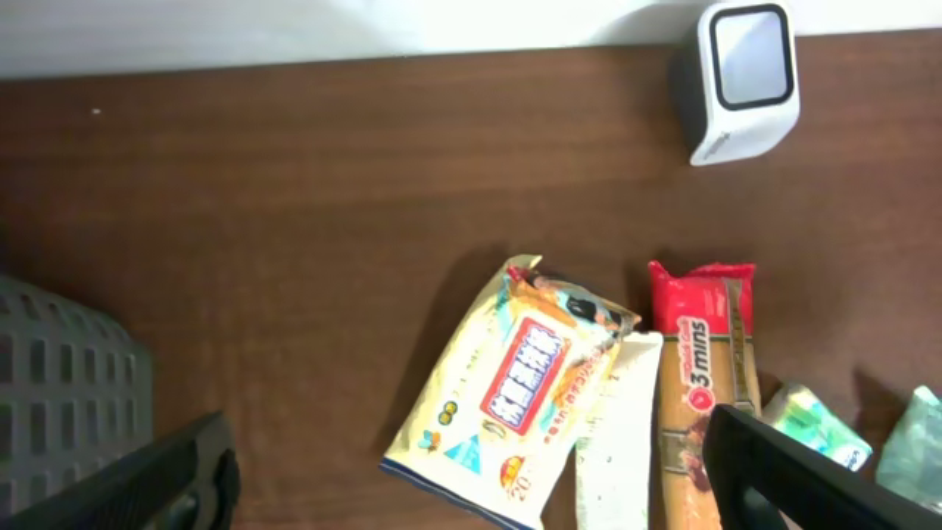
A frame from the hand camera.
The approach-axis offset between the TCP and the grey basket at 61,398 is 14.7 centimetres.
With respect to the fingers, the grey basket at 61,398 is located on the left.
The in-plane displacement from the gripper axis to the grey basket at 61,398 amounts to 24.5 centimetres to the left and 12.2 centimetres down.
